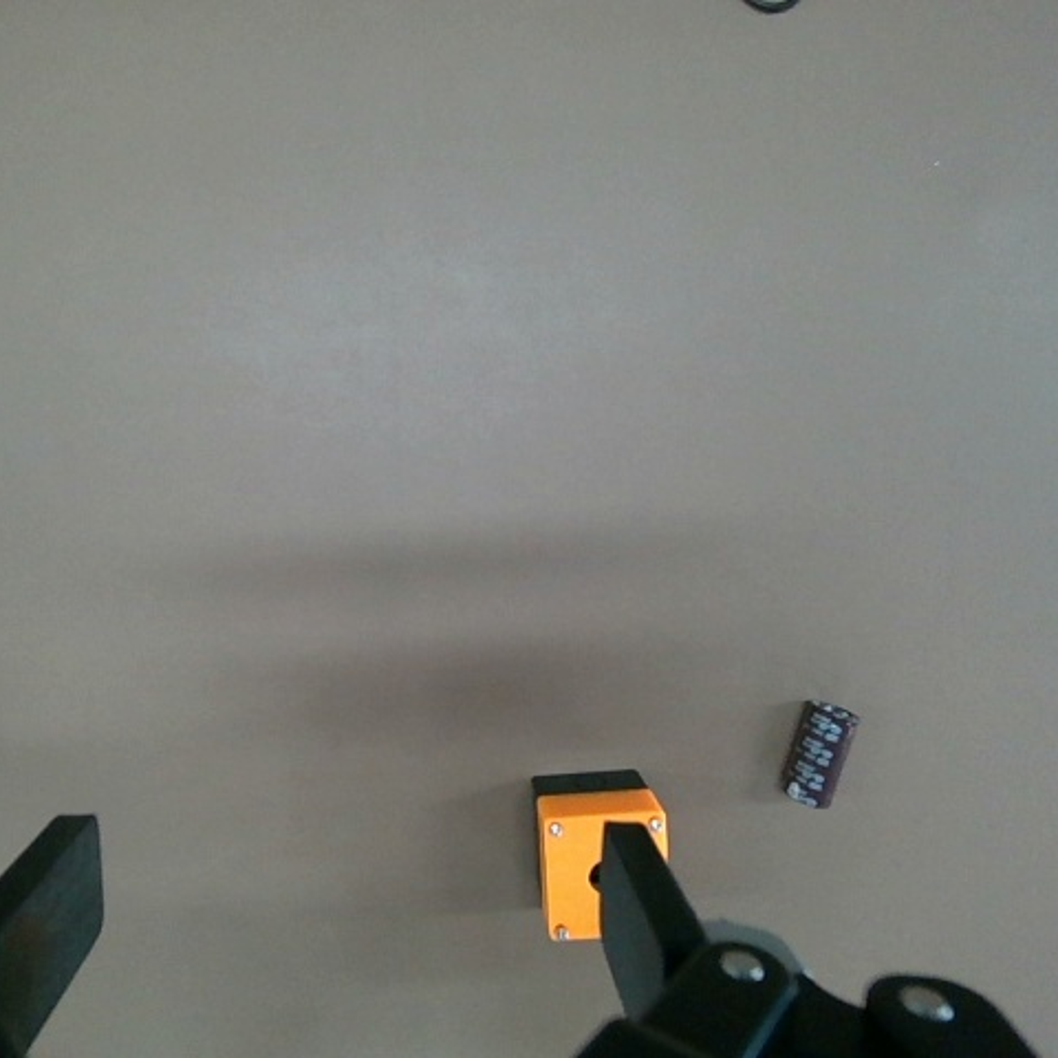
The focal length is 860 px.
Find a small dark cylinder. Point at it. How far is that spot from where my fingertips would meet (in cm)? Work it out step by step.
Where the fingertips would meet: at (359, 842), depth: about 16.4 cm
Small dark cylinder: at (818, 754), depth: about 52.7 cm
Forward = object depth - fingertip depth = 52.7 - 16.4 = 36.3 cm
Right of the fingertips: about 26.1 cm
Down from the fingertips: about 7.9 cm
Straight-line distance = sqrt(forward^2 + right^2 + down^2) = sqrt(36.3^2 + 26.1^2 + 7.9^2) = 45.4 cm
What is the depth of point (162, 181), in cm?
51.3
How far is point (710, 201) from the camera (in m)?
0.509
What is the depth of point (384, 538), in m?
0.539
